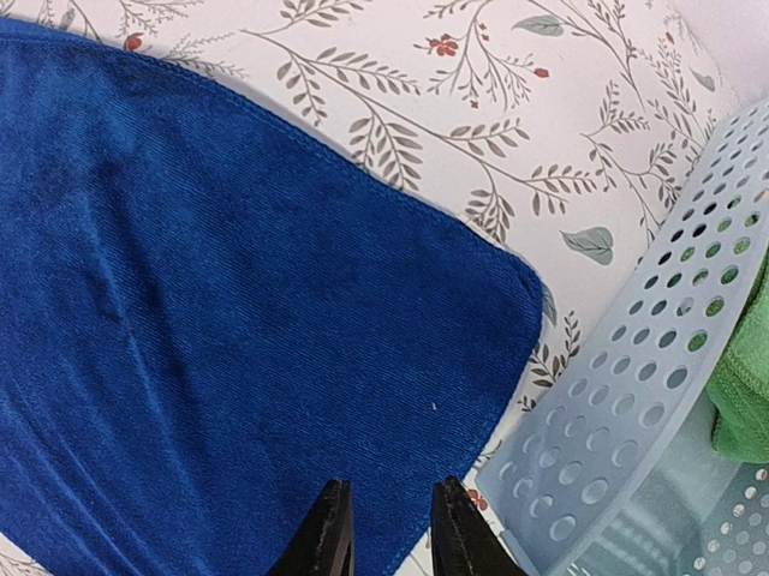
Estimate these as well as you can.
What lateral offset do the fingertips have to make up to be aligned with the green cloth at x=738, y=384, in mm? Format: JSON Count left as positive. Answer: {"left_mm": -166}
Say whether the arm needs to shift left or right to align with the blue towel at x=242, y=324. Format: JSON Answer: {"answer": "left"}
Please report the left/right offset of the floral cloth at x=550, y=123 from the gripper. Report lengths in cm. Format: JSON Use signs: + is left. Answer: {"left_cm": -7.8}
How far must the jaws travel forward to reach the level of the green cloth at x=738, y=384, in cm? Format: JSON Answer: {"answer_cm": 4.4}
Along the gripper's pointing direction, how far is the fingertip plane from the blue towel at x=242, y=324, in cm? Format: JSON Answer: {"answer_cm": 7.1}
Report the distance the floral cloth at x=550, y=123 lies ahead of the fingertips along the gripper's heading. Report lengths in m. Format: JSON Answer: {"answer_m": 0.129}
